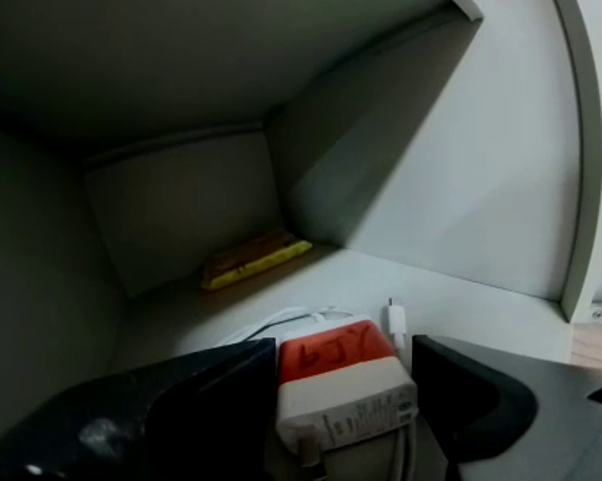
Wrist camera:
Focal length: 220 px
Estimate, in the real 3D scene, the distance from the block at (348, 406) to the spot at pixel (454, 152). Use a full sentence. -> Between the block at (348, 406) and the spot at pixel (454, 152), the distance is 0.164 m.
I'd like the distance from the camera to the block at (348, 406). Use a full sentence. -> In this image, the depth of the block at (348, 406) is roughly 0.060 m.
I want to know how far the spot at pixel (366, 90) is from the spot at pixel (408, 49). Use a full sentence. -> The spot at pixel (366, 90) and the spot at pixel (408, 49) sit about 0.053 m from each other.
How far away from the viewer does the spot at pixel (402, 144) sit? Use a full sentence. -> Seen from the camera, the spot at pixel (402, 144) lies at a depth of 0.160 m.
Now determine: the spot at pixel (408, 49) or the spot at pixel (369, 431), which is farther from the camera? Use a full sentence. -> For the spot at pixel (408, 49) versus the spot at pixel (369, 431), the deeper object is the spot at pixel (408, 49).
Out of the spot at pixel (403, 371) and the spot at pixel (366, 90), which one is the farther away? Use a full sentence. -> Of the spot at pixel (403, 371) and the spot at pixel (366, 90), the one sitting further away is the spot at pixel (366, 90).
